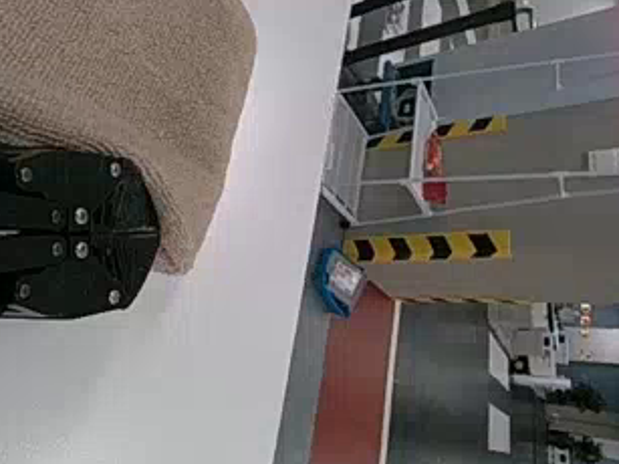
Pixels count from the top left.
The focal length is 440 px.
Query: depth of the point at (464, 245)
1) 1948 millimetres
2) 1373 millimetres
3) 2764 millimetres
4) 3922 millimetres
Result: 1
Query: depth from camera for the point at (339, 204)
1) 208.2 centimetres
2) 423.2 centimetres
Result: 1
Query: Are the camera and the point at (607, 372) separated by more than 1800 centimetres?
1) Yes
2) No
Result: 2
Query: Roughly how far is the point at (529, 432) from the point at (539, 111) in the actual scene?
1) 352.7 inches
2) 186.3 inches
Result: 1
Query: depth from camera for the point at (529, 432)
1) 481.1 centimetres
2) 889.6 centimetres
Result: 2
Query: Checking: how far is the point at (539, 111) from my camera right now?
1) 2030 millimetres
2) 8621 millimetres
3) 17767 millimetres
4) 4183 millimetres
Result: 1
